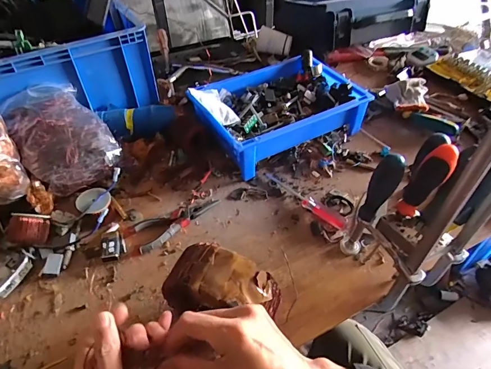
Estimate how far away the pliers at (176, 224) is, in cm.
55.7
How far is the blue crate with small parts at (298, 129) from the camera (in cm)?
70.5
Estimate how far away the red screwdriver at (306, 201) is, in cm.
59.3
